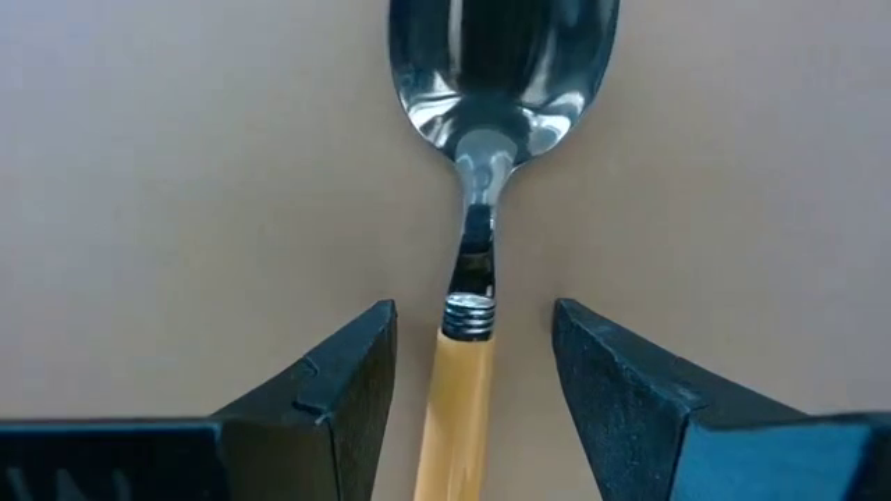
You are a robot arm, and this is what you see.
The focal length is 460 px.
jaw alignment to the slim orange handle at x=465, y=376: 0.5cm left; 0.9cm down
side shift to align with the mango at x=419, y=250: no mango in this image
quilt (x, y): can't see any quilt
